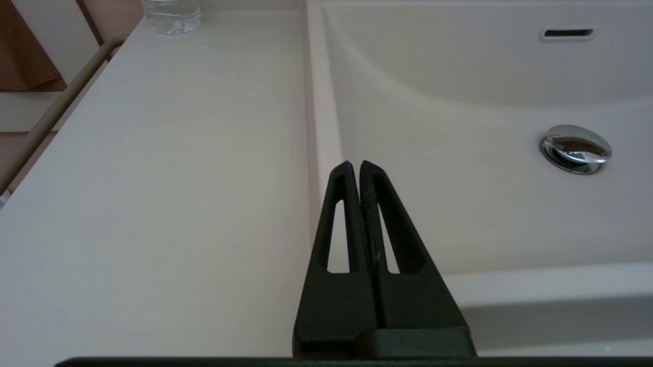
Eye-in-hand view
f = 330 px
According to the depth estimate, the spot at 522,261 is 0.318 m from the camera.
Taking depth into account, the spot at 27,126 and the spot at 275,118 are 0.696 m apart.
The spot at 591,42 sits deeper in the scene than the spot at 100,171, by 0.091 m.
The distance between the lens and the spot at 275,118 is 0.385 m.
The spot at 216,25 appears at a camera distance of 0.523 m.
